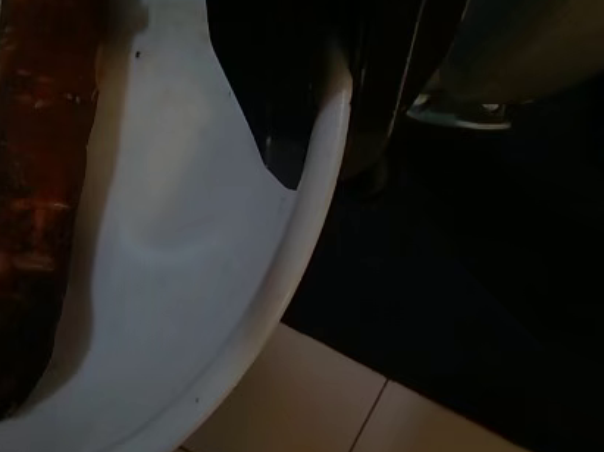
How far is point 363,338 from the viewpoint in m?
0.677

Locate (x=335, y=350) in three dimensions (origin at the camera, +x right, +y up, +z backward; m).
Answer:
(0.039, -0.145, -0.679)

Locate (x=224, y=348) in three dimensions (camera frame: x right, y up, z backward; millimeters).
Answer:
(-10, -16, -77)

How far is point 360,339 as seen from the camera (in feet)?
2.221

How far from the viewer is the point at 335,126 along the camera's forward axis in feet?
0.240

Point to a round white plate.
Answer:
(180, 366)

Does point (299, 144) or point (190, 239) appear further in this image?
point (190, 239)

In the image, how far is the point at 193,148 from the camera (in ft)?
0.399

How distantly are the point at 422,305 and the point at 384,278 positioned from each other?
54mm

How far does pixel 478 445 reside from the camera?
0.680 meters

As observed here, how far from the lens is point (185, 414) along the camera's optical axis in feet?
0.246

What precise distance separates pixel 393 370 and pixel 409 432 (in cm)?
7.6

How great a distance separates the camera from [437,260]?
67.4cm

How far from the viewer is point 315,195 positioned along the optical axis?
0.249 feet

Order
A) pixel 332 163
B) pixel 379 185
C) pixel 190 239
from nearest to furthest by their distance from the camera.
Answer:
pixel 332 163 → pixel 190 239 → pixel 379 185

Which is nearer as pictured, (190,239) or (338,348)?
(190,239)

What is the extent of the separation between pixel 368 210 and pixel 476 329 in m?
0.183

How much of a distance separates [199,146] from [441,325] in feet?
1.968
